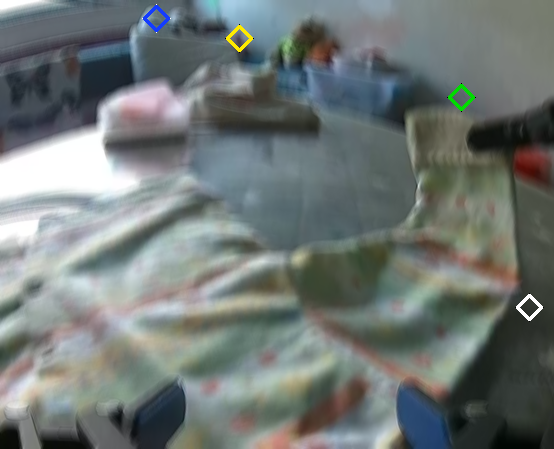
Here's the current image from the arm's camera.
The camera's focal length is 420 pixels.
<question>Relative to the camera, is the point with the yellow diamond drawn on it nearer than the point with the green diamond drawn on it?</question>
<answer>no</answer>
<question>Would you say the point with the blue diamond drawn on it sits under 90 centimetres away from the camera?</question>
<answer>no</answer>
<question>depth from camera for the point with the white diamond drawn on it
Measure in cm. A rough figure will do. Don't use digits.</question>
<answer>twenty-six centimetres</answer>
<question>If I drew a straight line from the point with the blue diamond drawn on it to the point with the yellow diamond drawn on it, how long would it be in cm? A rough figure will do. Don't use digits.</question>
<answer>fifty-nine centimetres</answer>
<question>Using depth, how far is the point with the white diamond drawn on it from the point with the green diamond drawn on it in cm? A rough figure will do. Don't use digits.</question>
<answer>one hundred sixty-two centimetres</answer>
